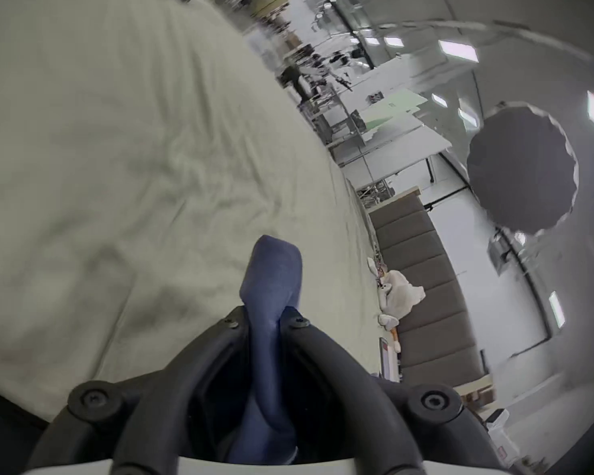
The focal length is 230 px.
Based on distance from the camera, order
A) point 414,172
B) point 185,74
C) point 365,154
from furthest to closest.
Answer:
point 414,172 → point 365,154 → point 185,74

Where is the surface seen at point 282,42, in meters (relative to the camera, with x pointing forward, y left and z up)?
(4.870, 0.224, 5.539)

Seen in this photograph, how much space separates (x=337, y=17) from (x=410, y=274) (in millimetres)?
7283

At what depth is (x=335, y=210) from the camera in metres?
0.758

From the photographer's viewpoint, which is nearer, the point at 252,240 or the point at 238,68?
the point at 252,240

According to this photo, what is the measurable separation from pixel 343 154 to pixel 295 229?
13.025 ft

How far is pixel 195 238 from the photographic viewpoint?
0.693ft

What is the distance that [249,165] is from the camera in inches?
14.09

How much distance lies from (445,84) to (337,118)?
12.868 ft

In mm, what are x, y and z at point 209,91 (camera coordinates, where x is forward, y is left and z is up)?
(321, 149, 254)

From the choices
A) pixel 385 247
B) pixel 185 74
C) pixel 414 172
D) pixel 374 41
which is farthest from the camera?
pixel 414 172

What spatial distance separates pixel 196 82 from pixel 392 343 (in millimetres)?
1062

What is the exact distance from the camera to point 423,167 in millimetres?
8128

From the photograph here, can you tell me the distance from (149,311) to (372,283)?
833mm

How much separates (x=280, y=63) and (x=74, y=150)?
5451 mm

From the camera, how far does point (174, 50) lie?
0.262 meters

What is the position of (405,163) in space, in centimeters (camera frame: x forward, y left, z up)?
(276.3, -149.6, 95.5)

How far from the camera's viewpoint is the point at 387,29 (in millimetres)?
4528

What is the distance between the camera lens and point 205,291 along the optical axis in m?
0.201

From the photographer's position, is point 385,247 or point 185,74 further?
point 385,247

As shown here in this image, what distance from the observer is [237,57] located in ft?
1.735

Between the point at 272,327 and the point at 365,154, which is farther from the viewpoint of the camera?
the point at 365,154

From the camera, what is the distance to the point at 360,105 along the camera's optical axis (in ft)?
16.512
